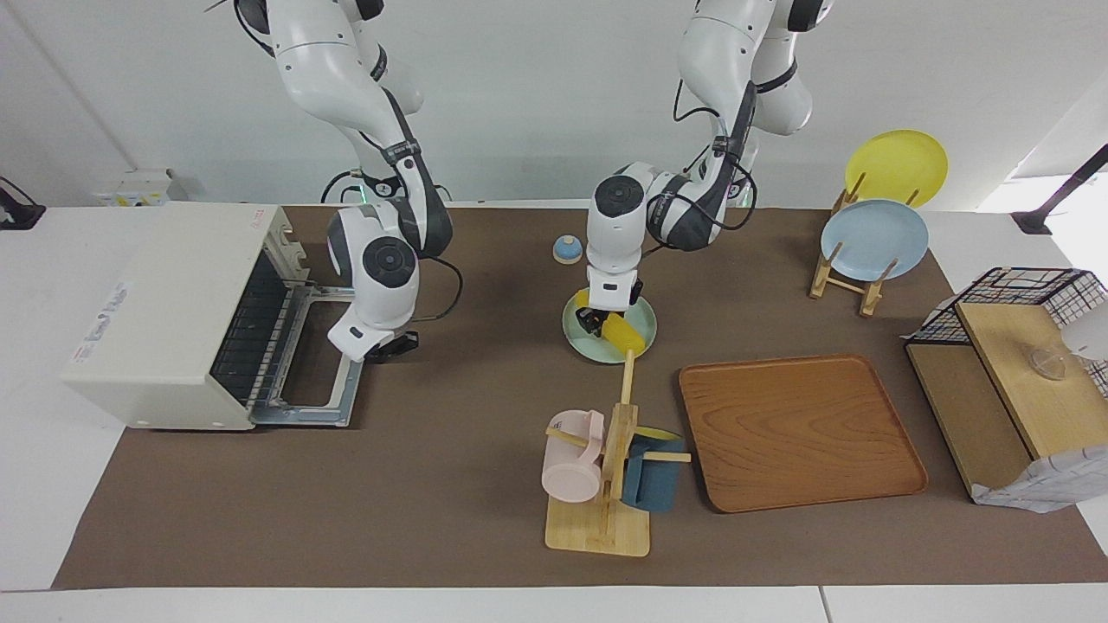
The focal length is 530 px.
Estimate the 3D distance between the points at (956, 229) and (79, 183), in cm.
268.8
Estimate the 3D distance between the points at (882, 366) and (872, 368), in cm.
2.4
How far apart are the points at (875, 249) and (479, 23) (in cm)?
117.7
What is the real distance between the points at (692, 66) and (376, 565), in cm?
87.1
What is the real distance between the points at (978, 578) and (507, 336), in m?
0.85
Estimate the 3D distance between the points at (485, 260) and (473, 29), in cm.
78.7
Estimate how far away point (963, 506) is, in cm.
86.5
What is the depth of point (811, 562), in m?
0.80
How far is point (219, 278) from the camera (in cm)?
85.1
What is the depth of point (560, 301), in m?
1.09
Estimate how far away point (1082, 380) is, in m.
0.82
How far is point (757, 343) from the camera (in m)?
1.03
